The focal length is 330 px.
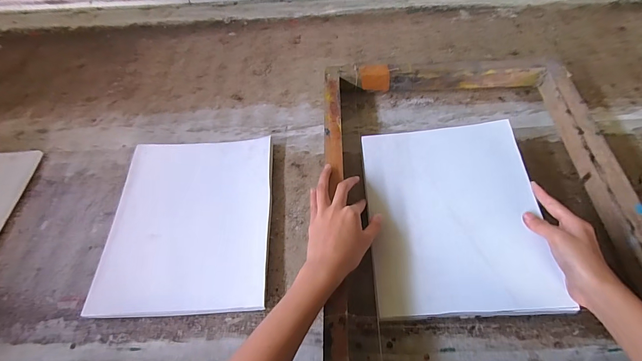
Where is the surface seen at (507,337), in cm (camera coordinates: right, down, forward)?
(22.0, 18.5, 39.2)

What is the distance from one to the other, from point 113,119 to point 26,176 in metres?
0.164

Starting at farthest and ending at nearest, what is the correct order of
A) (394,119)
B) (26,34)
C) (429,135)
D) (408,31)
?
(26,34), (408,31), (394,119), (429,135)

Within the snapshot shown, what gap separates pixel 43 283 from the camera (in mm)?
459

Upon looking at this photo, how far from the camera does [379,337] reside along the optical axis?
396mm

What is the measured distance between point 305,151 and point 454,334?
338 mm

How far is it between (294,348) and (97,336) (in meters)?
0.279

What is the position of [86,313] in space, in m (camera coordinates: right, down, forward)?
(-0.298, 0.169, 0.422)

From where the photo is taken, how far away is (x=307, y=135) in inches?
22.65

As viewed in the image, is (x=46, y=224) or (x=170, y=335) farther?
(x=46, y=224)

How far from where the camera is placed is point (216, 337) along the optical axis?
414 mm

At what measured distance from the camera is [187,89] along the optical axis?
656 millimetres

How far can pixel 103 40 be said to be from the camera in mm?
747

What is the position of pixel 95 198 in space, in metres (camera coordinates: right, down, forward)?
(-0.361, 0.028, 0.533)

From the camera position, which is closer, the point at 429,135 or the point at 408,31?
the point at 429,135

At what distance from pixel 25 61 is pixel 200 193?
23.05 inches

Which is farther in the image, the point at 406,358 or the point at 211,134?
the point at 211,134

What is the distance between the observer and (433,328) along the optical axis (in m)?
0.402

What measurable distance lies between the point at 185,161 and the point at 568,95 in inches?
24.09

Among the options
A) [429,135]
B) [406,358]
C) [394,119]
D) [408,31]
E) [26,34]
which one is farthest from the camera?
[26,34]

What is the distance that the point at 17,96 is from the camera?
669 mm

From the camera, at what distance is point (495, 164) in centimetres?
46.2

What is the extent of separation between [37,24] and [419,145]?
0.942 metres
